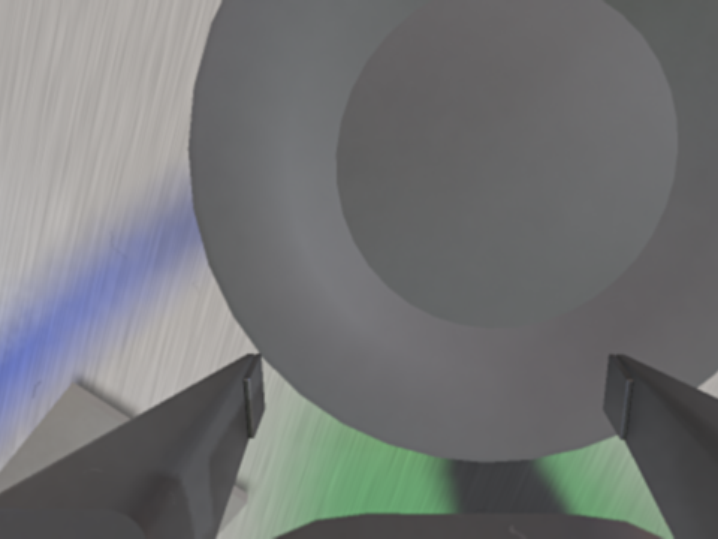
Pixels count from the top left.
> Say the depth of the spot at pixel 503,358. Use mm.
267 mm
> depth from camera for the plate at 506,199
Use mm.
251 mm
> how far away is the spot at pixel 573,132 from the camera in this shot
Use mm.
245 mm
> Give me the direct distance from the plate at 506,199 to the spot at pixel 307,95. Use mm.
85 mm
> Depth to the spot at pixel 676,62, please. Use mm.
238 mm
> How far apart are the spot at pixel 676,62 and the spot at pixel 118,307 in real space, point to point in mm?
231 mm
> Estimate how far the spot at pixel 503,358 lies from the spot at pixel 223,65 in the physical scene. Use mm.
154 mm
